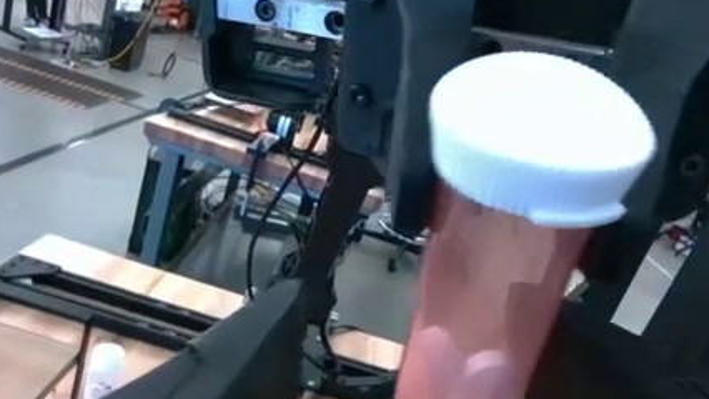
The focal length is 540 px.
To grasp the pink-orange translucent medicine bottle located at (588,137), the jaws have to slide right.
